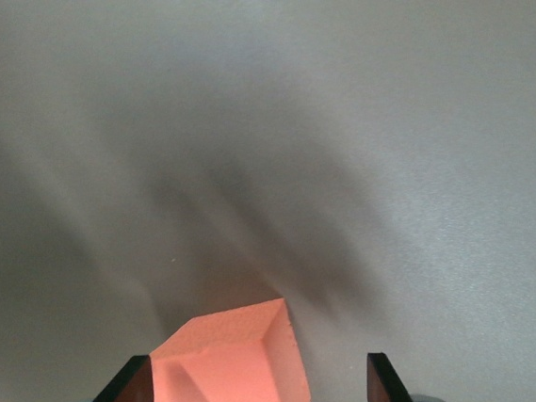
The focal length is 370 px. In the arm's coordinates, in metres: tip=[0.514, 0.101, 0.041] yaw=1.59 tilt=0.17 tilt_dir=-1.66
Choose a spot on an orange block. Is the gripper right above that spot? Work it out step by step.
Orange block: pixel (231, 383)
Spot straight below the gripper: (260, 360)
Gap right in the image ~ -0.010 m
Gap up in the image ~ -0.005 m
Image right, in the arm's axes = (cos(yaw), sin(yaw)) = (cos(1.59), sin(1.59)) = (-0.019, 1.000)
Image up, in the arm's axes = (-sin(yaw), cos(yaw)) = (-1.000, -0.019)
Move = gap right * image right + gap up * image up = -0.010 * (-0.019, 1.000) + (-0.005) * (-1.000, -0.019) = (0.005, -0.010) m
Target = tip + move = (0.514, 0.101) + (0.005, -0.010) = (0.519, 0.091) m
Length of the move = sqrt(0.005**2 + (-0.010)**2) = 0.011 m
Lined up (within 0.02 m)? 0.011 < 0.02, so yes
